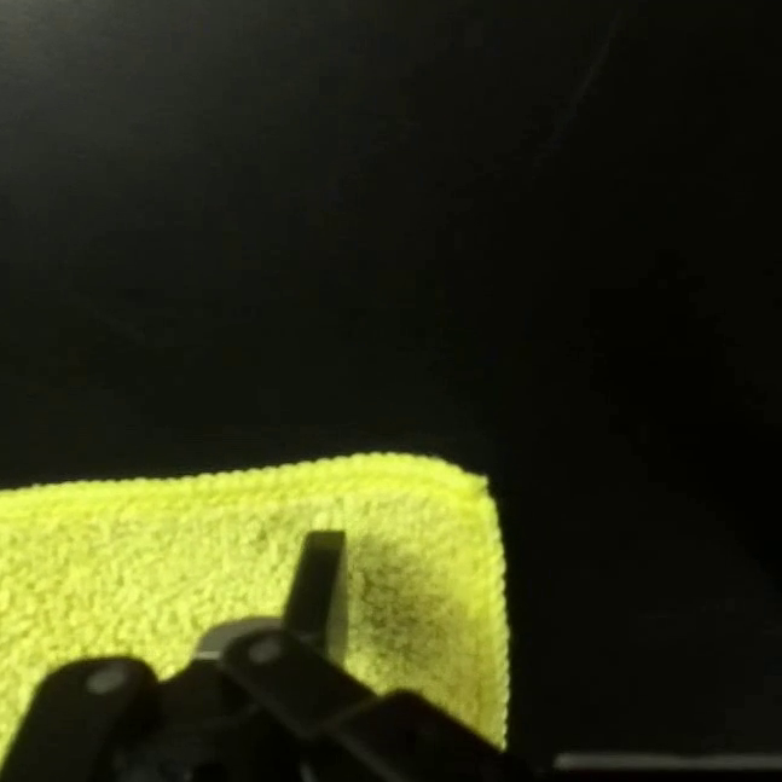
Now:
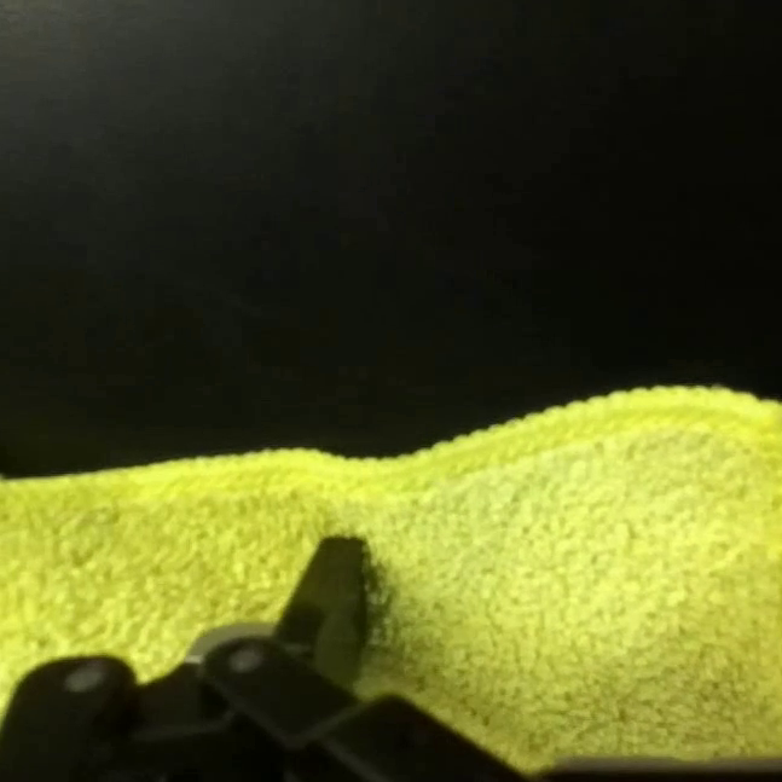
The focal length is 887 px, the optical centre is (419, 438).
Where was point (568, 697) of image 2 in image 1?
hidden
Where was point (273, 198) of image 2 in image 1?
out of view
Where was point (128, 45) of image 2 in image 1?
out of view
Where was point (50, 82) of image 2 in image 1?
out of view
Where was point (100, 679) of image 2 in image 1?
on the gripper
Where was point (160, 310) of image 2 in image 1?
out of view
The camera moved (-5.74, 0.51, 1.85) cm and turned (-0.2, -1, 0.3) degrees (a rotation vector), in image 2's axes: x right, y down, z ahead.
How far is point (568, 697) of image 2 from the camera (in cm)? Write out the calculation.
Same point in image 1: hidden, so can't triangulate
Estimated depth ≈ 15.3 cm
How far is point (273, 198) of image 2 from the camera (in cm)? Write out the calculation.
Same point in image 1: out of view, so can't triangulate
Estimated depth ≈ 14.4 cm
